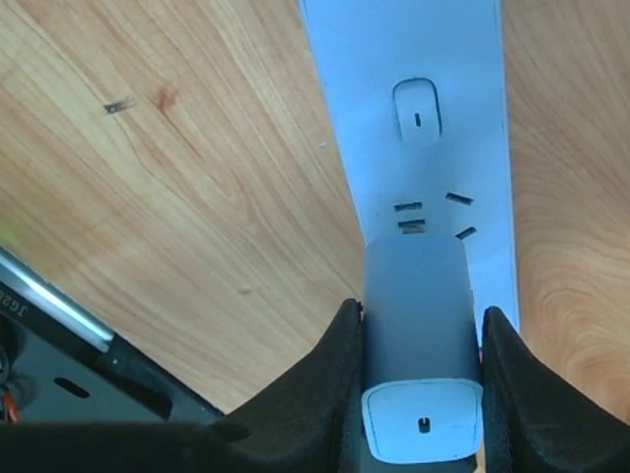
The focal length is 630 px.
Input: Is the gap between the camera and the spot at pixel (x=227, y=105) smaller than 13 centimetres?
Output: No.
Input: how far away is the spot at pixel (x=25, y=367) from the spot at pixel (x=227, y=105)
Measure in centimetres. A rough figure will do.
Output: Approx. 15 centimetres.
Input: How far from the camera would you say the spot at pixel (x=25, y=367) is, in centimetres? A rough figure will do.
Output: Approx. 27 centimetres.
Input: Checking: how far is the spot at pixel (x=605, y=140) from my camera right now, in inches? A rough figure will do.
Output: Approx. 7 inches.
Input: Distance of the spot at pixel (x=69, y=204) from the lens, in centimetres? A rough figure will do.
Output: Approx. 22 centimetres.
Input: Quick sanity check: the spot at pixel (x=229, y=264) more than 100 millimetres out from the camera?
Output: Yes.
